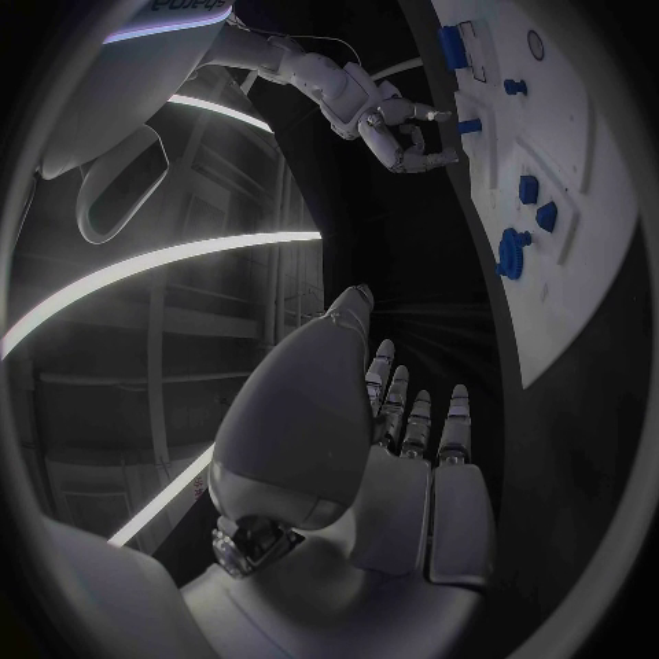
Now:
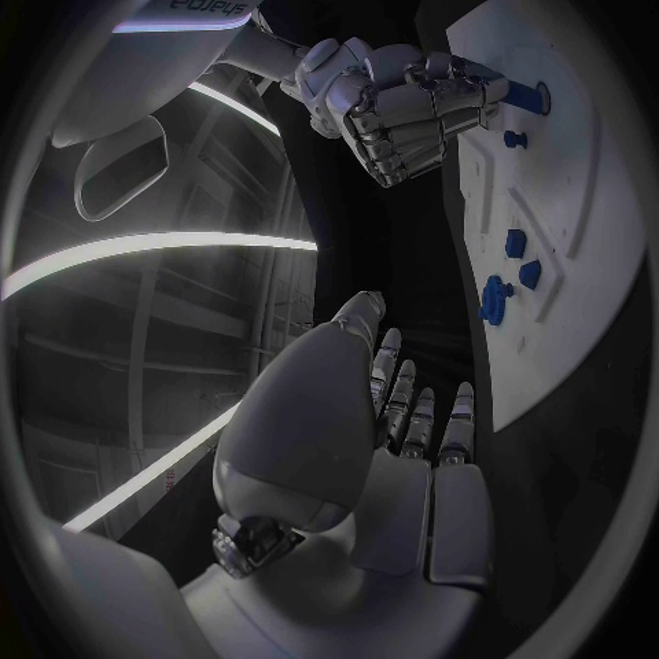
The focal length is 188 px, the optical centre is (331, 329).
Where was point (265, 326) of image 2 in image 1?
[277, 322]
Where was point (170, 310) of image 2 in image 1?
[182, 323]
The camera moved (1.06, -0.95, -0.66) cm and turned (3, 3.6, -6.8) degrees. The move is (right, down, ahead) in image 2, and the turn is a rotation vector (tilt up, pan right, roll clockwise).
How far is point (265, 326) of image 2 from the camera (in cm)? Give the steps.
Same point in image 1: (277, 322)
Lens distortion: small
With the camera's turn undone = (277, 322) rotated by (-3, -3.6, 6.8) degrees = (265, 325)
Parallax in y = 325 − 326 = -1 px, too small to triangulate
Depth by eye ≈ 305.6 cm
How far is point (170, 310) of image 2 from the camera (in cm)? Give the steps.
Same point in image 1: (182, 323)
Lens distortion: too large to triangulate
Depth by eye ≈ 179.8 cm
